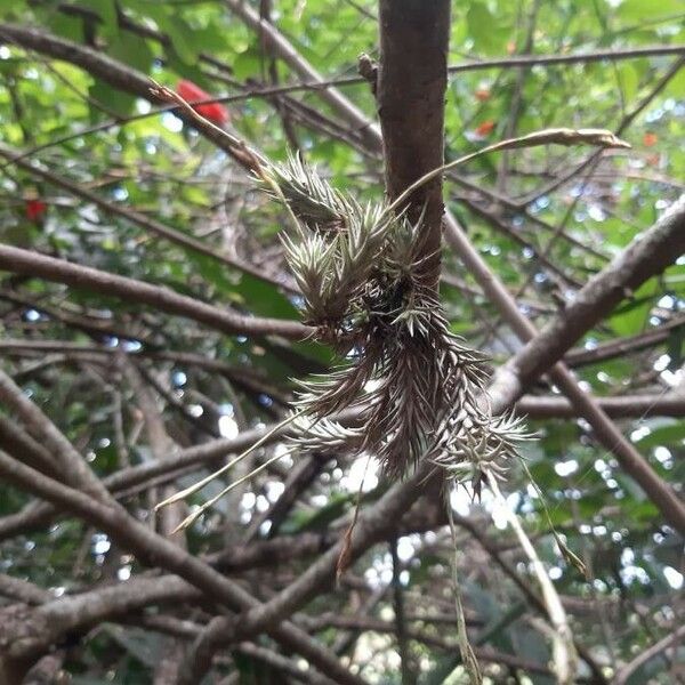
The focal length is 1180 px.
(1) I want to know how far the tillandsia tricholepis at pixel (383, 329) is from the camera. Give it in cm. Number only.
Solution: 39.4
